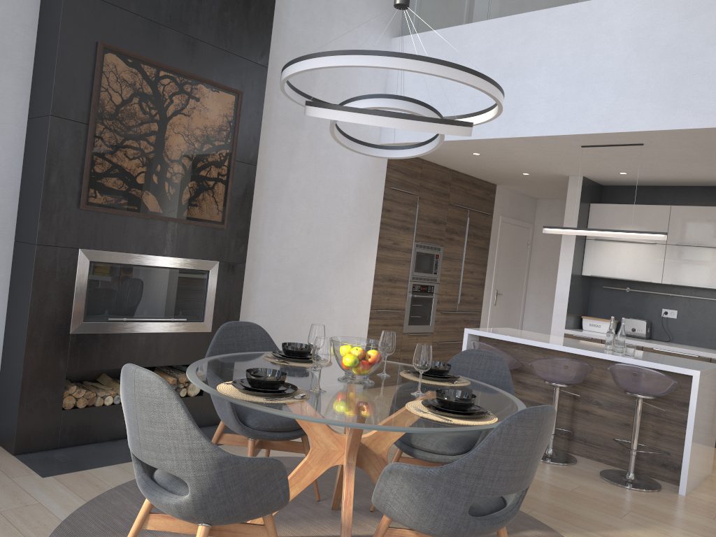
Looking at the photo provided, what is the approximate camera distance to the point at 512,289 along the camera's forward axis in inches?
336

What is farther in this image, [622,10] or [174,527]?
[622,10]

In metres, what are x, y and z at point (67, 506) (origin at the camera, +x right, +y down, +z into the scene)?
(-1.38, 1.13, 2.95)

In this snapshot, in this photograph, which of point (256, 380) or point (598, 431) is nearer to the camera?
point (256, 380)

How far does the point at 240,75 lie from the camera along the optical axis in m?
4.43

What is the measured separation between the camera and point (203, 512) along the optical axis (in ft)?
6.65

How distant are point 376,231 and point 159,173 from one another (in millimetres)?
2677

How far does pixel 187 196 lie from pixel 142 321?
886 millimetres

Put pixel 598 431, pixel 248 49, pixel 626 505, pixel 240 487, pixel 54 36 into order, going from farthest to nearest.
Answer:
pixel 598 431
pixel 248 49
pixel 626 505
pixel 54 36
pixel 240 487

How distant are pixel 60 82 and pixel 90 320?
1.40 metres

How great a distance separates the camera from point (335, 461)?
2794mm

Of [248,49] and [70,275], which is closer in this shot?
[70,275]

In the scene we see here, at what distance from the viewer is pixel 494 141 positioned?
17.8ft

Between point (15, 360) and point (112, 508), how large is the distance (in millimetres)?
1189

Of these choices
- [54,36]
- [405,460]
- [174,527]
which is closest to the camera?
[174,527]

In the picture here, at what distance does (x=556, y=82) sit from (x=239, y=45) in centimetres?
250

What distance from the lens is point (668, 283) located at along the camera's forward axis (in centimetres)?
625

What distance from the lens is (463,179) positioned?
7.35 m

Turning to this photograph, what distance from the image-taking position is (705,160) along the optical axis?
17.1 feet

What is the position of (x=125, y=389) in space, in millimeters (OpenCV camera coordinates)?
(-784, 407, 2091)

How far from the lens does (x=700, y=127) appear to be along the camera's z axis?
4.27 m

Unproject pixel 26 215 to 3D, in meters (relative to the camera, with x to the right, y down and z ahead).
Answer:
(-1.93, -0.31, 3.62)

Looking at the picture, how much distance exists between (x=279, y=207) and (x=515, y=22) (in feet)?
8.33
